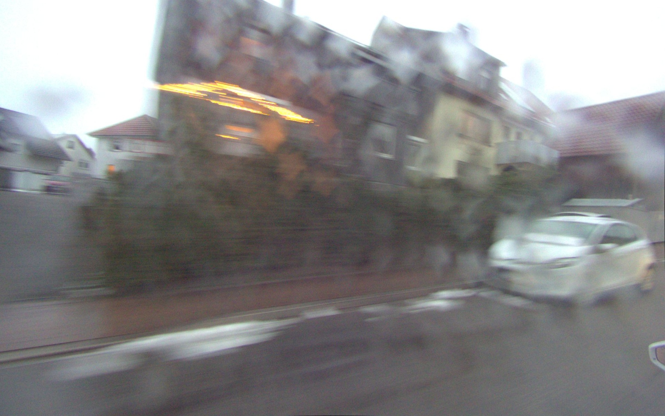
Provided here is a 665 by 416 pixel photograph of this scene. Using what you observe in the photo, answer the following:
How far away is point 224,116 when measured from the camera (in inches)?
246

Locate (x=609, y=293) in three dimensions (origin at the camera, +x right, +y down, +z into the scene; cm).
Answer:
(509, 147, 633)

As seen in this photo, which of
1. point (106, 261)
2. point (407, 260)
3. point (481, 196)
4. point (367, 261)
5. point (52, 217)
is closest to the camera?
point (106, 261)

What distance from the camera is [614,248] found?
6165mm

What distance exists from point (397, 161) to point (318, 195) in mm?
6600

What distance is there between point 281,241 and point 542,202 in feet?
30.6

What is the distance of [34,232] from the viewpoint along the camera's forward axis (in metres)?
8.57

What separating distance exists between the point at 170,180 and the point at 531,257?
242 inches

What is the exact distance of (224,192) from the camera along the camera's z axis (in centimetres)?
590

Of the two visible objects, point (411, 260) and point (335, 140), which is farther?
point (335, 140)

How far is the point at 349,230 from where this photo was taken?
23.2 ft

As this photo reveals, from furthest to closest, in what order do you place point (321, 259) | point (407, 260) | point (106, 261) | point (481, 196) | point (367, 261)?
point (481, 196), point (407, 260), point (367, 261), point (321, 259), point (106, 261)

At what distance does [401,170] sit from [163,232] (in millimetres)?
9371

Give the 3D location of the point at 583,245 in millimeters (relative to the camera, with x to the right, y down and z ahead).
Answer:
(4206, 568, 5777)

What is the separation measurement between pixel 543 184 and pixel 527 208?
1.33 m

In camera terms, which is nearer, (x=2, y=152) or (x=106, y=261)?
(x=106, y=261)

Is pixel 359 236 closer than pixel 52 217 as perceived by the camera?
Yes

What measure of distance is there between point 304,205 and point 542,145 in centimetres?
1750

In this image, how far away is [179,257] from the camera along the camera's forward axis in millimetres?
5272

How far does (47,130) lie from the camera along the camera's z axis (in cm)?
3770

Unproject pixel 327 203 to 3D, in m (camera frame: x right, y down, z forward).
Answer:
(-0.15, -0.14, 6.90)

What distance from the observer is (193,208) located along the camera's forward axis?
5507 mm

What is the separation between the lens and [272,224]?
6116 mm
